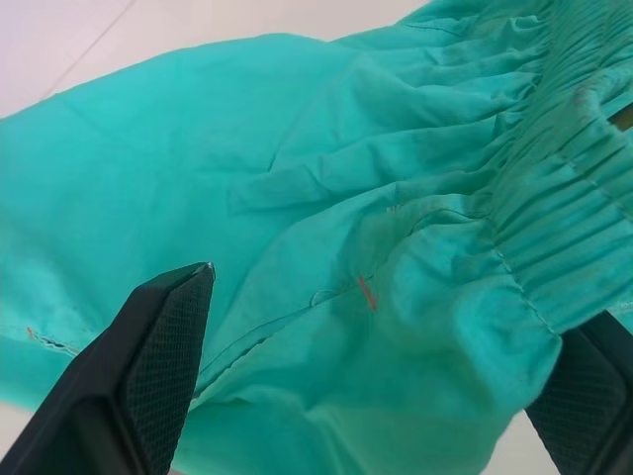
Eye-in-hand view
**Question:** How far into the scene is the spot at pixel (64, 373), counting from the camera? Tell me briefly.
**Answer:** Close to 62 mm.

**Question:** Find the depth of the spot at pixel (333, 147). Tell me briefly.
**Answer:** About 147 mm.

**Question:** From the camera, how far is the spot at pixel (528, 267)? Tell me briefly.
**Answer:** It's roughly 68 mm from the lens.

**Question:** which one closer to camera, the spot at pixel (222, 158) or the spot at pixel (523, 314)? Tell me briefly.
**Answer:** the spot at pixel (523, 314)

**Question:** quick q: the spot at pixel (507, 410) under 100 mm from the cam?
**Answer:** yes

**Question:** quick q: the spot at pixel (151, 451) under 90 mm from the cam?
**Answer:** yes

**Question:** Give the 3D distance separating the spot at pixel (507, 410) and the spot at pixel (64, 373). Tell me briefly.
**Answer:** Approximately 74 mm.

